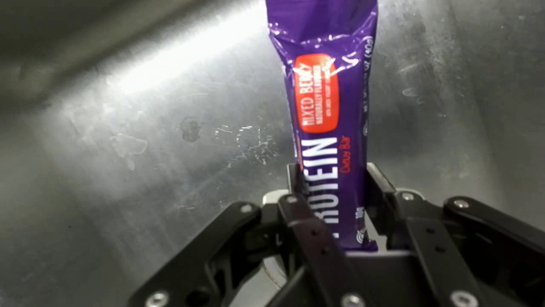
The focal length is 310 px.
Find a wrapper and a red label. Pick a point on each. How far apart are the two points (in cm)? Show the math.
Wrapper: pixel (322, 29), depth ≈ 12.6 cm
Red label: pixel (316, 81), depth ≈ 13.2 cm
Difference in the image plane ≈ 2.0 cm
Depth difference = 13.2 − 12.6 = 0.6 cm
Straight-line distance = √(difference in the image plane² + depth difference²) = √(2.0² + 0.6²) = 2.1 cm
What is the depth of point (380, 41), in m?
0.249
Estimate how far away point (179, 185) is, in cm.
31.0
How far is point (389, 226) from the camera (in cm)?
12.6
